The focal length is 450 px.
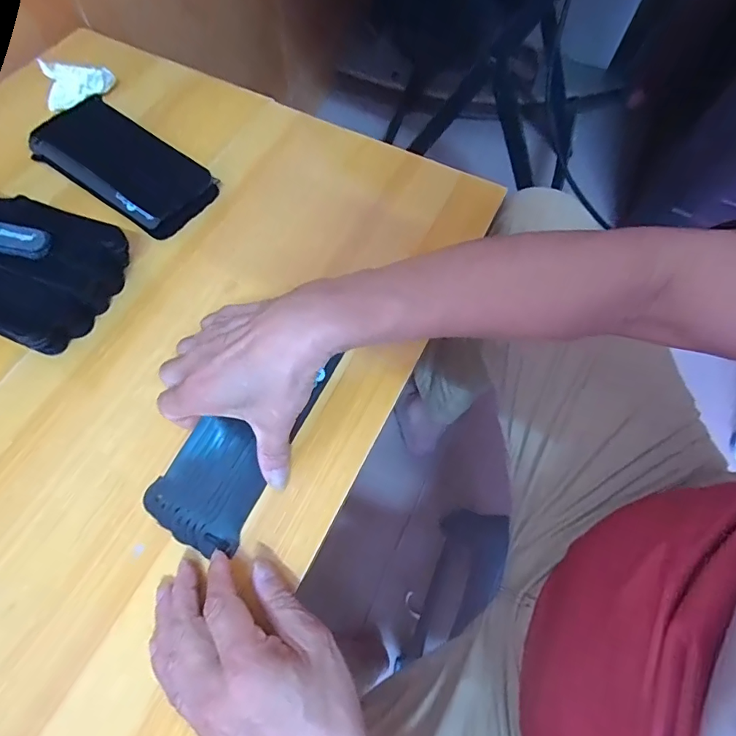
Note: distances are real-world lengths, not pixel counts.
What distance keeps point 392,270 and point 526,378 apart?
0.24m

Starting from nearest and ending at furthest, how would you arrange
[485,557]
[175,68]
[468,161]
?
[175,68]
[485,557]
[468,161]

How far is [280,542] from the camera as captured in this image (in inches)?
13.00

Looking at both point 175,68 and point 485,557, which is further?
point 485,557

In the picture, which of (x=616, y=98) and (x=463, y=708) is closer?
(x=463, y=708)

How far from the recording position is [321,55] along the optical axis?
4.301 ft

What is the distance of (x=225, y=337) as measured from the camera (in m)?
0.30

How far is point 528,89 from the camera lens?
45.99 inches

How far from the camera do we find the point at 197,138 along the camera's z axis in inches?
19.52

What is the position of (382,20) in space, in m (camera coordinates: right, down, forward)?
(0.039, -0.906, 1.176)

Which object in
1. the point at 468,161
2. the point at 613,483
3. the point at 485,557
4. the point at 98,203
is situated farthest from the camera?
the point at 468,161

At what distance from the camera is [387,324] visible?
28.9cm

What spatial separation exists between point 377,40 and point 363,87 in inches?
4.88

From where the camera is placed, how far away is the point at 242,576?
311mm

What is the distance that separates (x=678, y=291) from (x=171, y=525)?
37.0cm

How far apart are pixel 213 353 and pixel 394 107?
4.247 feet

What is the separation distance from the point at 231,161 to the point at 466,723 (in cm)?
56.4

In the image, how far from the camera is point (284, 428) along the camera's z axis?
317mm

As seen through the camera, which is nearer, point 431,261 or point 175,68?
point 431,261

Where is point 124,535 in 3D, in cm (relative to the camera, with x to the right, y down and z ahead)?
(-17.7, 12.2, 32.8)

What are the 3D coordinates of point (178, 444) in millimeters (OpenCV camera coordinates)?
(-148, 60, 352)

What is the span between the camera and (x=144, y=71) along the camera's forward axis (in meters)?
0.54

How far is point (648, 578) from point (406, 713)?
9.10 inches
